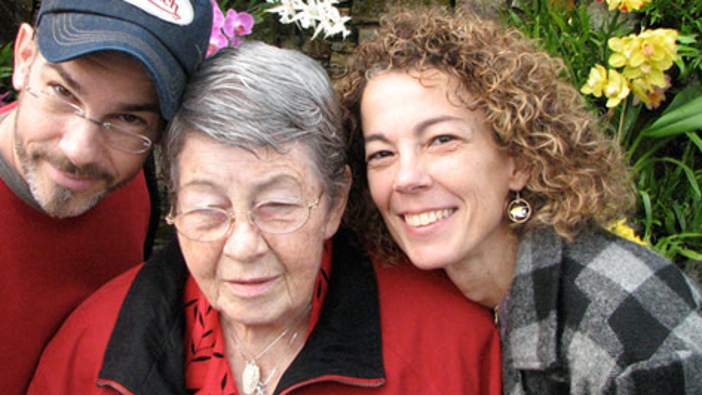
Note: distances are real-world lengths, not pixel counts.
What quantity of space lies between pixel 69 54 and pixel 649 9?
2.72 m

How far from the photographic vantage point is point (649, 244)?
9.72 ft

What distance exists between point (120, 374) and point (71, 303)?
36 cm

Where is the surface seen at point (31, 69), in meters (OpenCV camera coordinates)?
(-0.76, -0.30, 1.55)

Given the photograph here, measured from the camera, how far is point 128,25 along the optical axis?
142 cm

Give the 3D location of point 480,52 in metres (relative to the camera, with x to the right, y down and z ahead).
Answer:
(0.32, -0.35, 1.63)

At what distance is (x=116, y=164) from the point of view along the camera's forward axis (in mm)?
1594

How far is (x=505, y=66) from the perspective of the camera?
5.38ft

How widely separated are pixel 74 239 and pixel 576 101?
1.41 meters

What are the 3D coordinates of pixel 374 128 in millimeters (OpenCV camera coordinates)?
(57, -168, 1609)

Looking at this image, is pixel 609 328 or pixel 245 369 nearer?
pixel 609 328

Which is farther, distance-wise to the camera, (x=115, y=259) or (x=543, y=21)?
(x=543, y=21)

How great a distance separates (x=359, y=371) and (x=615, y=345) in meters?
0.56

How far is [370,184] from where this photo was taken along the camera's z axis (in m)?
1.67

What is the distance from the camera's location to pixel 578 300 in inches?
58.5

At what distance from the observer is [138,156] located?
1623mm

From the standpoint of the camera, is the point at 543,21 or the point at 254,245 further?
the point at 543,21

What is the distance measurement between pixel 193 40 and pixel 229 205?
0.39 metres

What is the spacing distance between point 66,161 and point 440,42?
0.93 meters

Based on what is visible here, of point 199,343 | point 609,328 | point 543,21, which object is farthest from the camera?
point 543,21

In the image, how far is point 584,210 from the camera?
5.29ft

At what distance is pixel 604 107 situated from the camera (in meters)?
3.16

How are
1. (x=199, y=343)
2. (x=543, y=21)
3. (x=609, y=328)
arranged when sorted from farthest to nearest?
(x=543, y=21) → (x=199, y=343) → (x=609, y=328)
